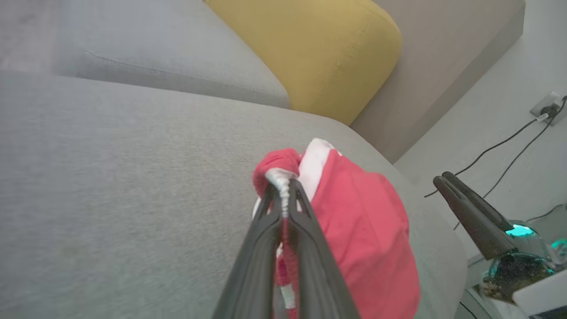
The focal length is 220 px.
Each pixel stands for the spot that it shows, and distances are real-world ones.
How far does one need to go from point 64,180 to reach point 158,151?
0.080m

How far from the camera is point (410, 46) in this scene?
0.749 m

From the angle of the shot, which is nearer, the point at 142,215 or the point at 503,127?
the point at 142,215

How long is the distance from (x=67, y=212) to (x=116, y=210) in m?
0.029

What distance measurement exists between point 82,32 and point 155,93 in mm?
256

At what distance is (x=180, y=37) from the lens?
56.2 cm

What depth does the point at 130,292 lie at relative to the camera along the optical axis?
13.2cm

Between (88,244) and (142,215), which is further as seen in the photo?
(142,215)

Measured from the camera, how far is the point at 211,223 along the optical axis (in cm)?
19.3

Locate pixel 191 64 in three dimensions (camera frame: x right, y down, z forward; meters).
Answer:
(-0.221, -0.251, 0.512)

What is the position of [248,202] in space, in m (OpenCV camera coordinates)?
(-0.037, 0.036, 0.231)

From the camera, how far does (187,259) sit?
6.37 inches

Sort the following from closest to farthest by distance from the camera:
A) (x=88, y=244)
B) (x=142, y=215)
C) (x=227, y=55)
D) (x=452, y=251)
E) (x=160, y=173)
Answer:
(x=88, y=244)
(x=142, y=215)
(x=160, y=173)
(x=452, y=251)
(x=227, y=55)

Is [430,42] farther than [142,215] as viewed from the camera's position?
Yes

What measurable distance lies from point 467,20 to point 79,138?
0.978 m

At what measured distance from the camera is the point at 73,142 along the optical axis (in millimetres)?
185

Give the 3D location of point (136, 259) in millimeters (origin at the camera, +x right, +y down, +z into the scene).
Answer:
(-101, 62, 145)

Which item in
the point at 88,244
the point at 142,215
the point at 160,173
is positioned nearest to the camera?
the point at 88,244

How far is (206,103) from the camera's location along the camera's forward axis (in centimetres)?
35.5

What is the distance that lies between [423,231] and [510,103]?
28.74 inches

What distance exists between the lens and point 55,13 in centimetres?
39.6

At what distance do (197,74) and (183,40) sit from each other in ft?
0.449

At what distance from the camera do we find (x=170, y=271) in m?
0.151
